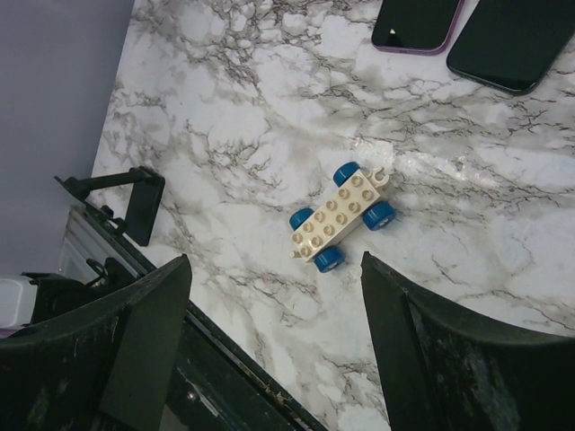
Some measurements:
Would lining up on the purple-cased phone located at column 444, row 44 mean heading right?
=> yep
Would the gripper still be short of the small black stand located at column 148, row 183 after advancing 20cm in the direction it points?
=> yep
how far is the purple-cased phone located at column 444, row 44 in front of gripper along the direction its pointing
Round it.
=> About 21cm along the axis.
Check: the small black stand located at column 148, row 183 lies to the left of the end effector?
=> yep
